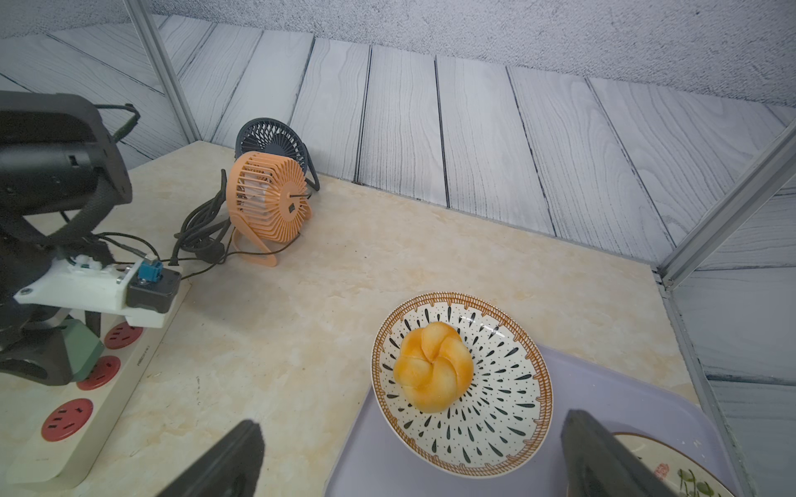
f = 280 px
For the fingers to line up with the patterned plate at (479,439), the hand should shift 3.2 in to the right.
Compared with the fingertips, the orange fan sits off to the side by 7.5 in to the left.
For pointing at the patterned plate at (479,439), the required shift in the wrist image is down.
